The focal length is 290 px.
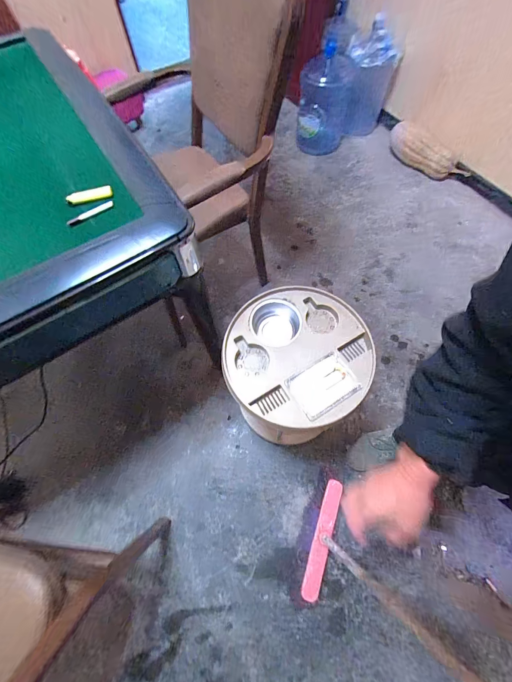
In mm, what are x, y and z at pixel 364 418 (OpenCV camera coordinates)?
(421, 301, 1129)

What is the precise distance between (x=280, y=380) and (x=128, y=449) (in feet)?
2.469

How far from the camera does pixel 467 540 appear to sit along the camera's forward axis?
969 mm

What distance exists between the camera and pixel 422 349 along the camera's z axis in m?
1.241

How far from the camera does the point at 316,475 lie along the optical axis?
1.054m

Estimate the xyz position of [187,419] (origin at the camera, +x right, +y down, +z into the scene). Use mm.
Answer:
(-271, 308, 1144)

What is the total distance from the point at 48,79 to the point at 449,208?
1766mm

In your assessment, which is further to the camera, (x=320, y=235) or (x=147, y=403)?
(x=320, y=235)

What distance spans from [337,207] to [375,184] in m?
0.292

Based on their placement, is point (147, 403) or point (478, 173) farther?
point (478, 173)

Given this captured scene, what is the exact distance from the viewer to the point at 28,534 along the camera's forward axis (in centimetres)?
99.0

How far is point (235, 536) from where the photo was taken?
978 mm

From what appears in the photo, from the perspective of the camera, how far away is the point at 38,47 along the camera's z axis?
28.80 inches

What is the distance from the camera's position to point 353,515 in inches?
18.01

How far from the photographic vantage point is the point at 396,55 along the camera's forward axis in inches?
59.44

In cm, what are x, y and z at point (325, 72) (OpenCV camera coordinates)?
(36.3, -139.6, 150.8)

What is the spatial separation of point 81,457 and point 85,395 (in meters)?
0.231

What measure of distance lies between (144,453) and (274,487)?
0.505m

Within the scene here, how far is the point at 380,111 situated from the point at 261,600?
2501mm

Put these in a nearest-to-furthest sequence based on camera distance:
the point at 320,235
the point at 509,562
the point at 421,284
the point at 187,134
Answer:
the point at 509,562, the point at 421,284, the point at 320,235, the point at 187,134

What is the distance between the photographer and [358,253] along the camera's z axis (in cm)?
148.6

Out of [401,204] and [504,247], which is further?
[401,204]

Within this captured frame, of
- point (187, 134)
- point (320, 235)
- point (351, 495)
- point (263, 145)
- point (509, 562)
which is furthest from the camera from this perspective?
point (187, 134)
